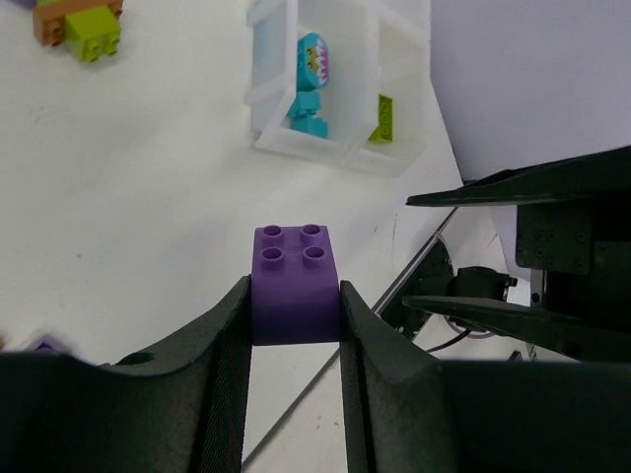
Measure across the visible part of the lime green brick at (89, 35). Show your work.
Actual span ≈ 4.0 cm
Edges: (66, 42), (119, 27)
Span in pixels = √((119 - 66)² + (42 - 27)²) = 55 px
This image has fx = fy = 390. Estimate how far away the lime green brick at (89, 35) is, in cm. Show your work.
Distance from the camera = focal length × actual span / span in pixels = 390 × 4.0 / 55 = 28.4 cm
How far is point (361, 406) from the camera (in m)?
0.079
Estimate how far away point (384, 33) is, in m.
0.489
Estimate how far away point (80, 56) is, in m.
0.288
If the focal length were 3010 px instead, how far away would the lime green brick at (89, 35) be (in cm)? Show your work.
Distance from the camera = focal length × actual span / span in pixels = 3010 × 4.0 / 55 = 218.9 cm
